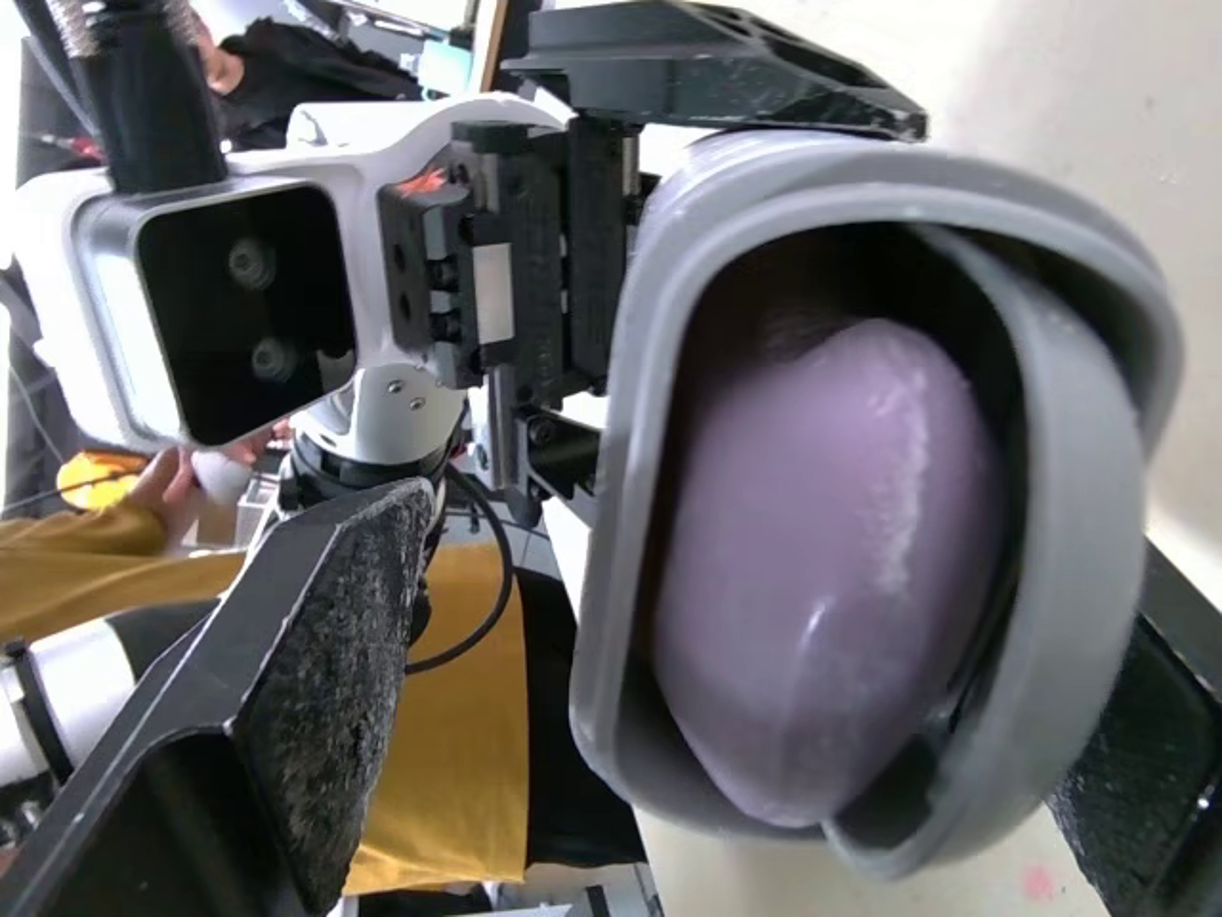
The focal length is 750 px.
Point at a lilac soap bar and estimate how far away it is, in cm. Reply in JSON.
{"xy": [833, 549], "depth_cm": 5.6}
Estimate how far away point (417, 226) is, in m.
0.129
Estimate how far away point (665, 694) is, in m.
0.067
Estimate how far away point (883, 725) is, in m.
0.056
